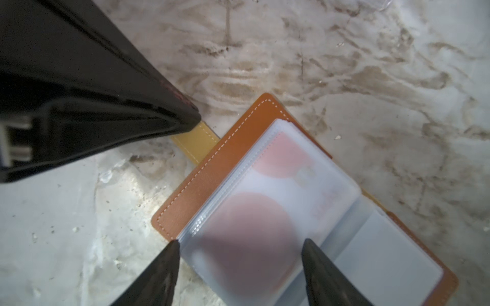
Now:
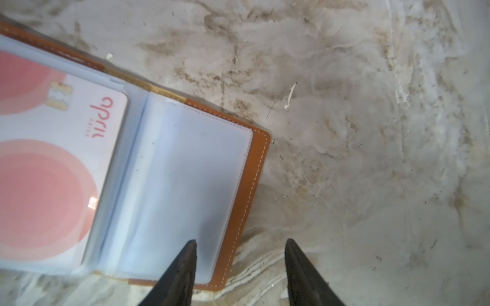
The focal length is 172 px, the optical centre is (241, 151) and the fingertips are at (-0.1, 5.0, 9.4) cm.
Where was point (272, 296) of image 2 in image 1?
out of view
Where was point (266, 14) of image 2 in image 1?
[484, 134]
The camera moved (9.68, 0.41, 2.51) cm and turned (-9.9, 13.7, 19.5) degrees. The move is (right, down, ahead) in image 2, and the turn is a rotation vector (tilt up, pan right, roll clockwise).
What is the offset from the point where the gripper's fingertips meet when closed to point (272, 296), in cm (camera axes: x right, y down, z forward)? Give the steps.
In image 1: out of view, so can't triangulate
Depth by eye ~ 12.7 cm
Right of the camera ~ 2.3 cm
Down from the camera ~ 10.1 cm
Offset = (right, down, depth) - fingertips = (2.3, 10.1, 12.7) - (-0.1, 5.0, 9.4) = (2.4, 5.1, 3.3) cm
Would closing now pinch that exact spot? no
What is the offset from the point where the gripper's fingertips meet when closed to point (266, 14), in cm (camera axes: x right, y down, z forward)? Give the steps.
In image 1: (484, 134)
Lens distortion: small
Corrected for the turn = (484, 134) rotated by (9.9, -13.7, -19.5) degrees = (382, 51)
Parallax in x = 382 - 266 = 116 px
Pixels from centre = 382 - 241 = 141 px
Depth = (focal length * move right - pixels from centre * move ahead) / parallax = (172 * 9.68 - 141 * 2.51) / 116 = (1664.96 - 353.91) / 116 = 1311.05 / 116 = 11.3 cm
Right of the camera ~ 1.7 cm
Down from the camera ~ -8.4 cm
Offset = (right, down, depth) - fingertips = (1.7, -8.4, 11.3) - (-0.1, 5.0, 9.4) = (1.8, -13.4, 1.9) cm
Would closing now pinch that exact spot? no
